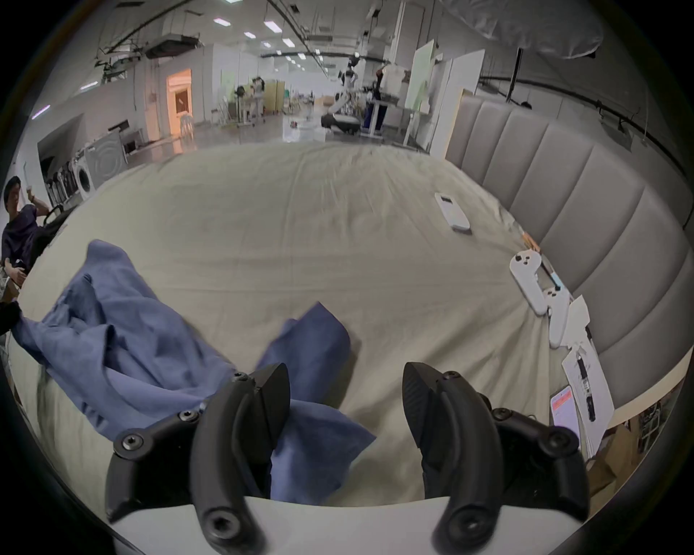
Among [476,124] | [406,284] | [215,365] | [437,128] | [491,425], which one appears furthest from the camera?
[437,128]

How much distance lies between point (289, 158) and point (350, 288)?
1.644ft

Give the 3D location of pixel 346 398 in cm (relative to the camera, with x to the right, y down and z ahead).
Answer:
(0.0, 10.3, 15.8)

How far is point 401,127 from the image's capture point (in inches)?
153.26

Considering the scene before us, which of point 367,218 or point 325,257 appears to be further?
point 367,218

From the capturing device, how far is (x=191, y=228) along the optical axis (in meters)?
0.277

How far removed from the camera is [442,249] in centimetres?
31.1

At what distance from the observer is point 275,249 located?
0.266 meters

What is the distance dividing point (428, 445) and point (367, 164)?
0.631 metres

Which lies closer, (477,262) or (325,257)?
(325,257)

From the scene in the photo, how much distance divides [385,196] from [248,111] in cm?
626.6

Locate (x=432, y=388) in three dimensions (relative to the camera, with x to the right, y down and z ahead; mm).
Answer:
(43, 55, 87)

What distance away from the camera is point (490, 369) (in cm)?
18.3

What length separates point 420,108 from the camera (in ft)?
7.971

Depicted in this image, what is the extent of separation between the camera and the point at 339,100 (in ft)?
8.875

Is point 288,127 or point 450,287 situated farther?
point 288,127

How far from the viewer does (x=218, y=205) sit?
328 mm

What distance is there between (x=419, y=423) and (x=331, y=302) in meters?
0.153

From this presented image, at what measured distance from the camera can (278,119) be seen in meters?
4.109

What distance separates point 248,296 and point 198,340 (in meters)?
0.074

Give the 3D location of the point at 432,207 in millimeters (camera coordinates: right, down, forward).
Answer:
(185, -154, 408)

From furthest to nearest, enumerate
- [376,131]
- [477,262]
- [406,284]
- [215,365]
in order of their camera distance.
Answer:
[376,131] → [477,262] → [406,284] → [215,365]

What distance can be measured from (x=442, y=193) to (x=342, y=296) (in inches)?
17.11
